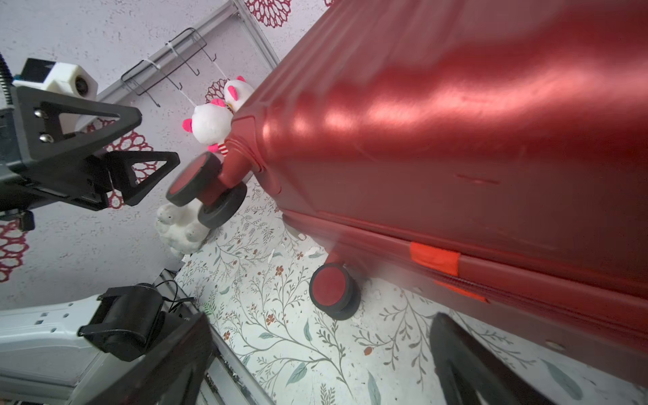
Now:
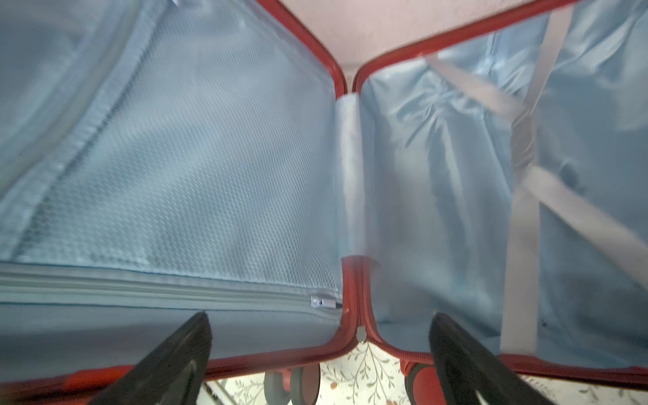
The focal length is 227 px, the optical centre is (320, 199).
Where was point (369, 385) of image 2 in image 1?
[411, 346]
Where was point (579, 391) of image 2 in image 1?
out of view
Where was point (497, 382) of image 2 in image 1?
on the gripper
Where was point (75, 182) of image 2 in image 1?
moved
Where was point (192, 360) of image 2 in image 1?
on the gripper
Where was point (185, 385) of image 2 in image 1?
on the gripper
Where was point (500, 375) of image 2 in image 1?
on the gripper
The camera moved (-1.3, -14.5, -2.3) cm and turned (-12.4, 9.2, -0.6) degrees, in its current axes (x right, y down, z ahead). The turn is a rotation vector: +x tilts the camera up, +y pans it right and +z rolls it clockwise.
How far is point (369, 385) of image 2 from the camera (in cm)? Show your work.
Same point in image 1: (411, 346)
Lens distortion: small, but non-square pixels can throw off triangulation
Estimated depth ≈ 30.3 cm
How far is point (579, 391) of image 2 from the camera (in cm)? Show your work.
Same point in image 1: out of view, so can't triangulate
Estimated depth ≈ 23.1 cm
